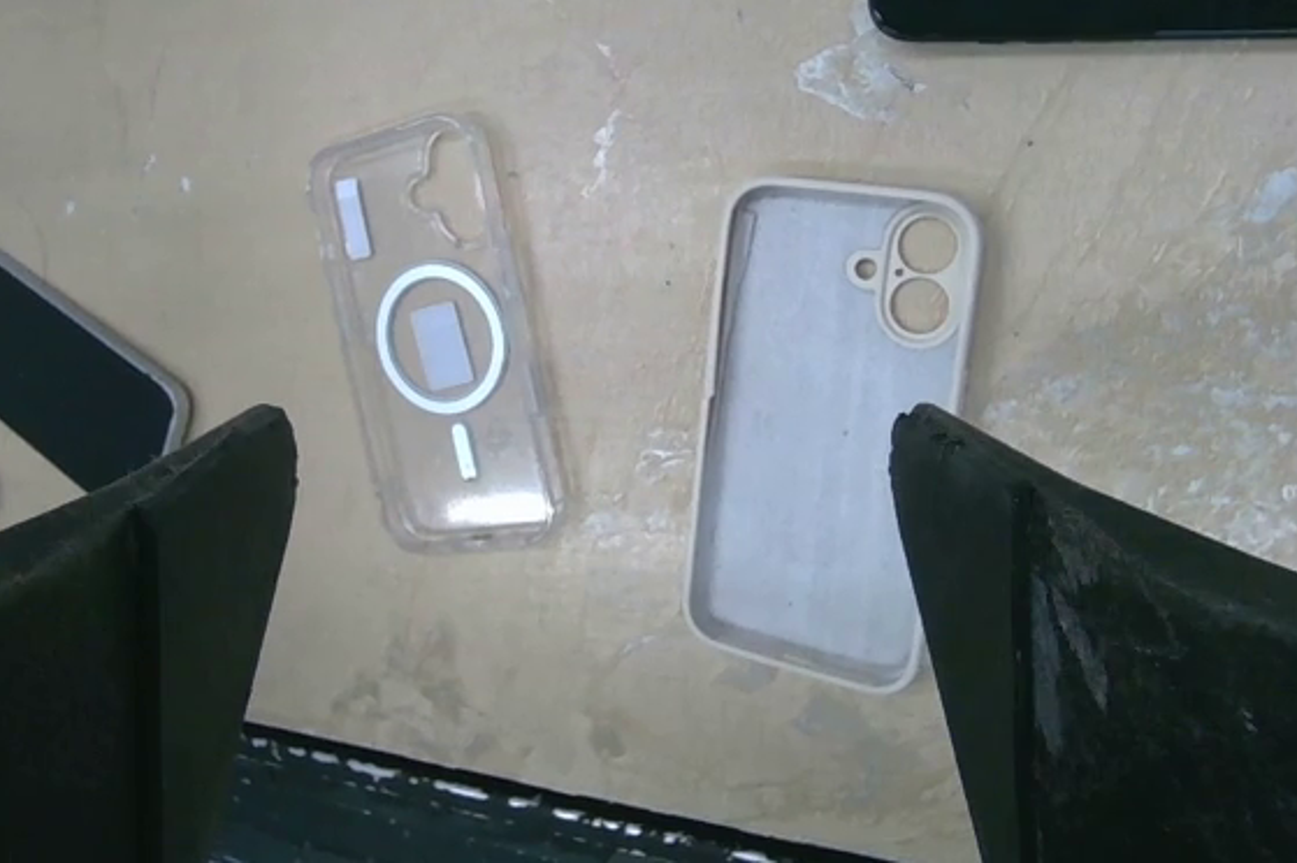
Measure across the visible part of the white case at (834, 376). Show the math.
True span ≈ 15.3 cm
Opposite edges: (794, 669), (860, 186)
Apparent span = √((860 − 794)² + (669 − 186)²) = 487 px
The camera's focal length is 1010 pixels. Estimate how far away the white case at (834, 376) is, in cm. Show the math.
Depth = focal length × true span ÷ apparent span = 1010 × 15.3 ÷ 487 = 31.7 cm
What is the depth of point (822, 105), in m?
0.30
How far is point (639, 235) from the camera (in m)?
0.33
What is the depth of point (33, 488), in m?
0.47
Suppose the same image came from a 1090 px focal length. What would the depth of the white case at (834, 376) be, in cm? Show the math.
Depth = focal length × true span ÷ apparent span = 1090 × 15.3 ÷ 487 = 34.2 cm
